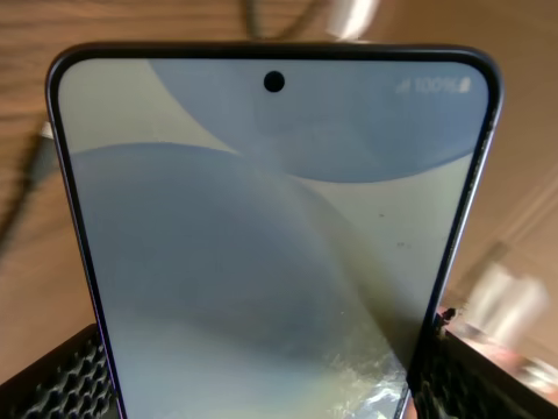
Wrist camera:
Query: How far does the camera sit from the phone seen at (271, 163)? In cm, please. Roughly is fine.
Result: 7 centimetres
Query: If I want the fingers aimed exactly at the phone, how do I shift them without going forward? In cm, please. Roughly is fine.
Result: right: 1 centimetre / up: 5 centimetres
